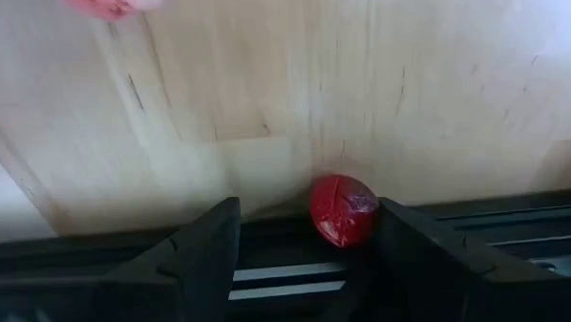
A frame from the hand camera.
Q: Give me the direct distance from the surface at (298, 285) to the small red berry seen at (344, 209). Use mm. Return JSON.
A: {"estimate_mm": 33}
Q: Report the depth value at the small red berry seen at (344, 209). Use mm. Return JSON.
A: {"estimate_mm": 97}
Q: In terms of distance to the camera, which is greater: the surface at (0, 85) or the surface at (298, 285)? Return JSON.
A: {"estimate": "surface at (298, 285)"}
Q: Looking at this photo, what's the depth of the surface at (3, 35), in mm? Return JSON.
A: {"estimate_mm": 72}
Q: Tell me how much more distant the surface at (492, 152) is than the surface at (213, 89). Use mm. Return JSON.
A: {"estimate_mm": 21}
